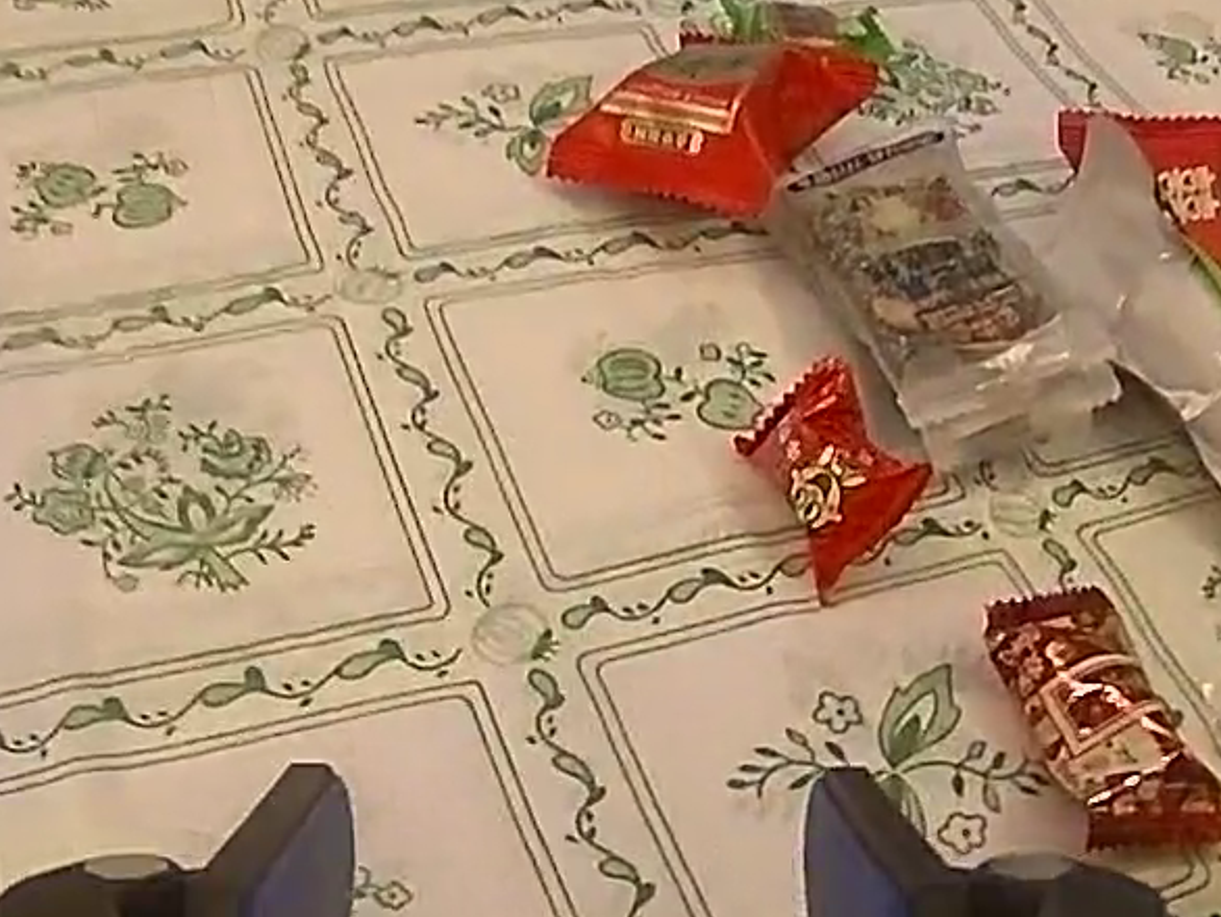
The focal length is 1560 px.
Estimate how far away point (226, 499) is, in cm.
26.6
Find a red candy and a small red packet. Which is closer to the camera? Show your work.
Red candy: pixel (1199, 161), depth ~ 32.4 cm
Small red packet: pixel (838, 482), depth ~ 26.1 cm
Depths: 26.1 < 32.4
Closer: small red packet
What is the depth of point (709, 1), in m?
0.396
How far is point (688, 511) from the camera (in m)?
0.276
